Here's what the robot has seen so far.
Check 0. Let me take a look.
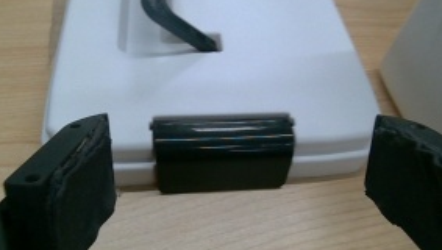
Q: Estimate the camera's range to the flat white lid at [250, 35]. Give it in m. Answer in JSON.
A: {"estimate_m": 0.202}
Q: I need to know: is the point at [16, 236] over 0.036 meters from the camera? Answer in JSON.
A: {"estimate": true}
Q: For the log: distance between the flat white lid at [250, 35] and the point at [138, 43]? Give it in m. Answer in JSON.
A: {"estimate_m": 0.066}
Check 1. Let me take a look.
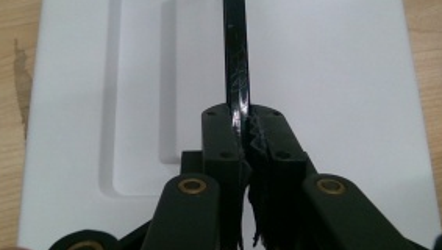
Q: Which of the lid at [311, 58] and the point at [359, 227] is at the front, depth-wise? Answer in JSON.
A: {"estimate": "point at [359, 227]"}
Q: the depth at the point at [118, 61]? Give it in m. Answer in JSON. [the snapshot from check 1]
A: {"estimate_m": 0.158}
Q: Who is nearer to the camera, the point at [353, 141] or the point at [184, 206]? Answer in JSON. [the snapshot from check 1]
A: {"estimate": "point at [184, 206]"}
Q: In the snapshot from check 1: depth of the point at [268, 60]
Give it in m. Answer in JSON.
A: {"estimate_m": 0.157}
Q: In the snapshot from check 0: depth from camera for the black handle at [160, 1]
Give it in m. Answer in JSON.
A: {"estimate_m": 0.176}
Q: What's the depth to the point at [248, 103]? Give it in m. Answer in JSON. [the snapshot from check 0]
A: {"estimate_m": 0.173}
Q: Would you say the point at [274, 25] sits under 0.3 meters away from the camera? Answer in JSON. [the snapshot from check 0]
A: {"estimate": true}
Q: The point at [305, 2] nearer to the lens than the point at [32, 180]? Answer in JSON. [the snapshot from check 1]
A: {"estimate": false}
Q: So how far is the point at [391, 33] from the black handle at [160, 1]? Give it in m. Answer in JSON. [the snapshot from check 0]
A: {"estimate_m": 0.181}
